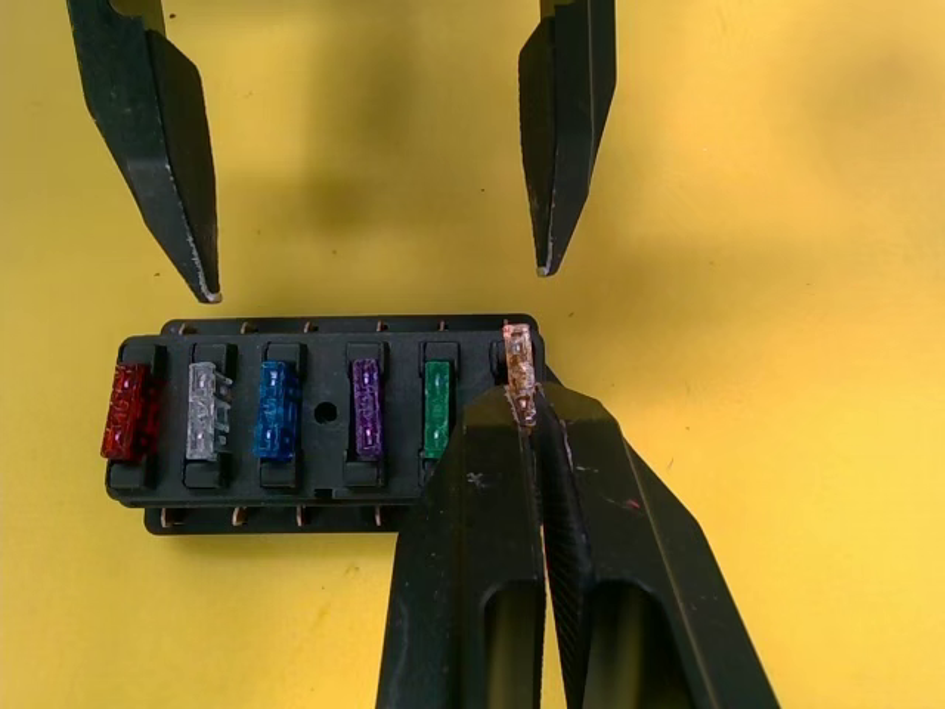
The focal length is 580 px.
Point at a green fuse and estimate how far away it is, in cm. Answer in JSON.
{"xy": [437, 372], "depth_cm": 12.2}
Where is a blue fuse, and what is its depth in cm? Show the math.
Pixel: (276, 421)
Edges: (273, 459), (283, 362)
Apparent size = √((283 - 273)² + (459 - 362)²) = 98 px
True size ≈ 2.0 cm
Distance from the camera = focal length × true size / apparent size = 580 × 2.0 / 98 = 11.8 cm
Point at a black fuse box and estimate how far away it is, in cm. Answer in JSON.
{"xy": [322, 491], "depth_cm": 12.2}
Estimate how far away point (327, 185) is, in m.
0.155
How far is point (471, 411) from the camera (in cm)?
8.7
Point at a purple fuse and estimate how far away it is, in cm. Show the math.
Pixel: (365, 372)
Edges: (364, 359), (369, 459)
Apparent size = √((369 - 364)² + (459 - 359)²) = 100 px
True size ≈ 2.1 cm
Distance from the camera = focal length × true size / apparent size = 580 × 2.1 / 100 = 12.2 cm
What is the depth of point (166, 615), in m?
0.129
